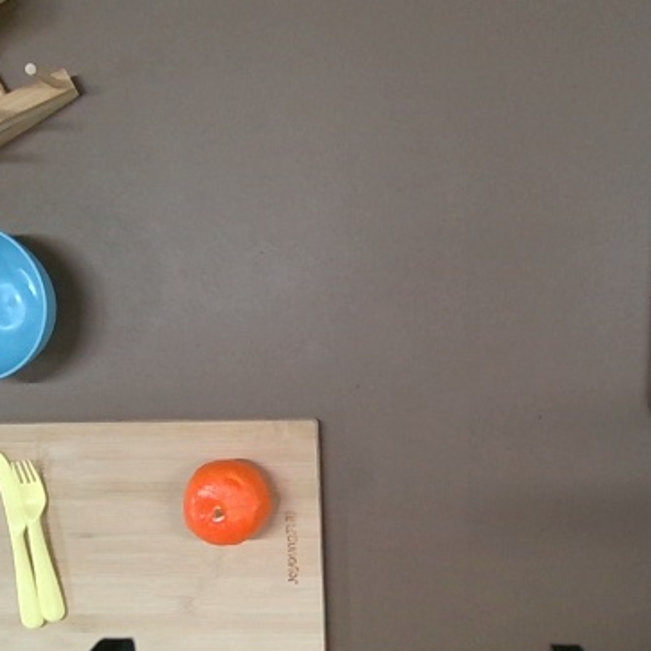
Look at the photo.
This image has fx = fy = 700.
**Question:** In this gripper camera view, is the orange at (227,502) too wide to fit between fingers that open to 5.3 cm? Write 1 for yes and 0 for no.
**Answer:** 1

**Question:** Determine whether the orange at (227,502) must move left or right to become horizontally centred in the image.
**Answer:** right

